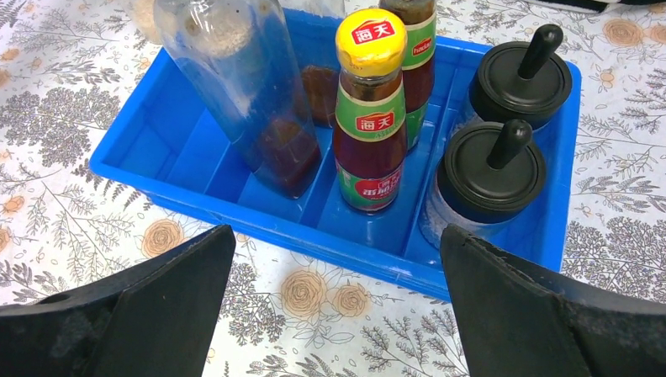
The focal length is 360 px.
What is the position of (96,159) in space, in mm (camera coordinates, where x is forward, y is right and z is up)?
(285, -186, 23)

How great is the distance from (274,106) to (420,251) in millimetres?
176

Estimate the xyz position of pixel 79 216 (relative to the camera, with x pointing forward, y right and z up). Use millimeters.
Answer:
(365, -255, -28)

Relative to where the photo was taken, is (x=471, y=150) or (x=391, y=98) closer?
(x=391, y=98)

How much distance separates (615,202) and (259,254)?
323mm

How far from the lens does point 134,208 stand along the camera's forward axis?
36.2 cm

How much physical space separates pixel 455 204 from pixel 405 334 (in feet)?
0.422

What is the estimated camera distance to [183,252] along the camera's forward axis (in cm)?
11.0

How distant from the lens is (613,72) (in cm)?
36.8

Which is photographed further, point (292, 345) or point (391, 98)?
point (292, 345)

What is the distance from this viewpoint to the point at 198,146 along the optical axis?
0.378 metres

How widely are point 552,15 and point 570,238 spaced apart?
0.855 ft

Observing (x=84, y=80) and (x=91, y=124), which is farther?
(x=84, y=80)

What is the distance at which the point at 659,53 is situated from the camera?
0.373 m

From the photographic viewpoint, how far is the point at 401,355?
0.289m

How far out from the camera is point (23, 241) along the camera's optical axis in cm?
36.0

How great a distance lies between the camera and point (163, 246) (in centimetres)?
34.4

